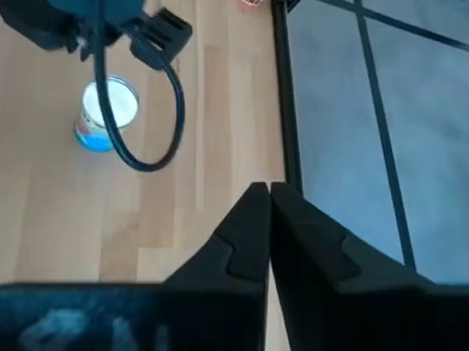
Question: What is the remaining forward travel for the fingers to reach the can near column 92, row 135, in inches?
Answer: 14.1 inches

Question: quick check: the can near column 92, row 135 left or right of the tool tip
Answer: Left

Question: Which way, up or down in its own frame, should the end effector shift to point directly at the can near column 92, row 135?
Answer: Down

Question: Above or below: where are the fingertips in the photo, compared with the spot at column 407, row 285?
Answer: Above

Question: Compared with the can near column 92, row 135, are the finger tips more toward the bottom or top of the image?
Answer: Bottom

